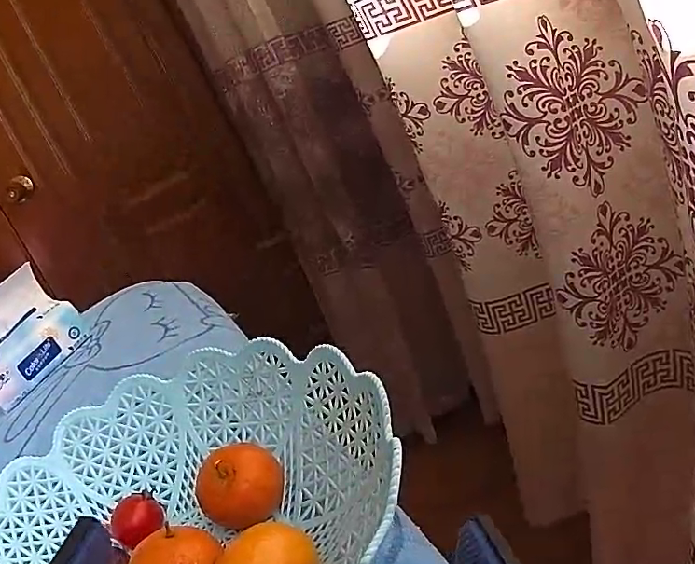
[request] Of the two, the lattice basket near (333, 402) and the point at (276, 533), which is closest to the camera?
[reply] It's the point at (276, 533).
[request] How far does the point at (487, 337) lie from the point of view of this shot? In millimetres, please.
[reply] Roughly 738 millimetres from the viewpoint.
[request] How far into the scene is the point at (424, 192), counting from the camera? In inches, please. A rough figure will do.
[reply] It's 38 inches away.
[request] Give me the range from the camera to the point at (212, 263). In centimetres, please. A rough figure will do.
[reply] Close to 145 centimetres.
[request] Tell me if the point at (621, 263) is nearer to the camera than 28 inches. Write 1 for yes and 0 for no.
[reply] 1
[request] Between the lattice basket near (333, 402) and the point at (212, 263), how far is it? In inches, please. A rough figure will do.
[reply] Best guess: 50 inches.
